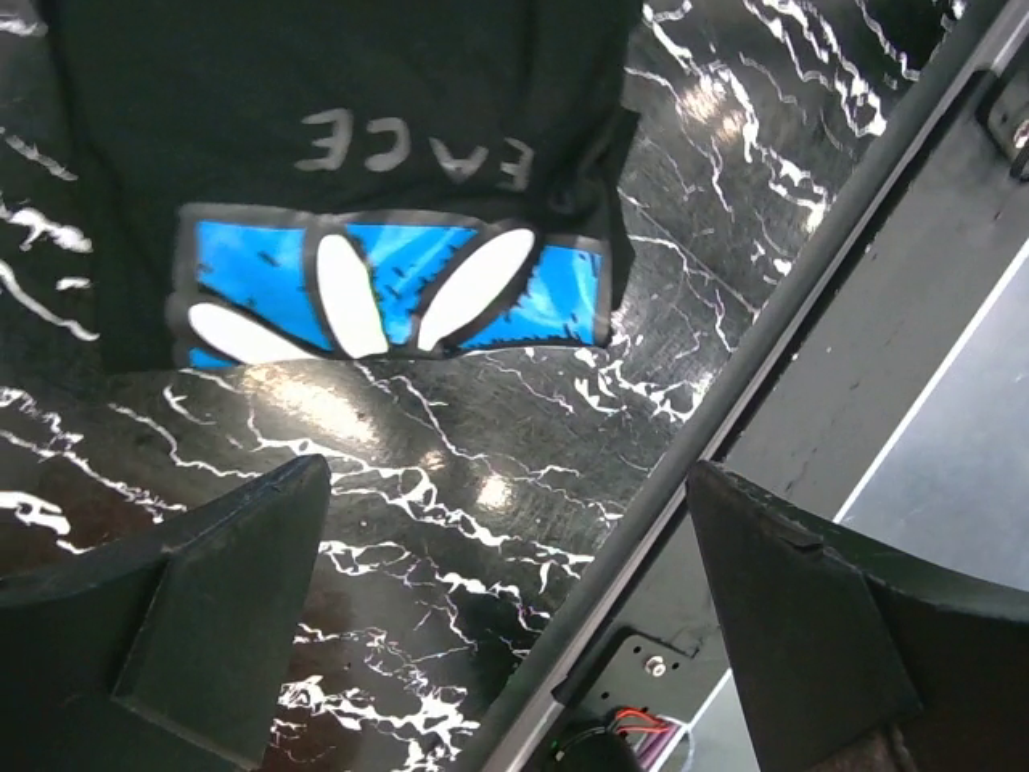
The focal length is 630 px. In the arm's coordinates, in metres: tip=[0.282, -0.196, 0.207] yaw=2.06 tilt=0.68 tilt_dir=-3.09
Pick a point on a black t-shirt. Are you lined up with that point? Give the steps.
Black t-shirt: pixel (356, 177)
Where the gripper would land if it went straight down: (398, 345)
Error right in the image ≈ -0.017 m
Error up in the image ≈ 0.077 m
Image right, in the arm's axes = (cos(yaw), sin(yaw)) = (cos(2.06), sin(2.06)) = (-0.470, 0.883)
Image up, in the arm's axes = (-sin(yaw), cos(yaw)) = (-0.883, -0.470)
Move = error right * image right + error up * image up = -0.017 * (-0.470, 0.883) + 0.077 * (-0.883, -0.470) = (-0.060, -0.051) m
Target = tip + move = (0.282, -0.196) + (-0.060, -0.051) = (0.222, -0.247) m
Distance to move = sqrt((-0.060)^2 + (-0.051)^2) = 0.079 m
Lined up (within 0.02 m)? 0.079 >= 0.02, so no
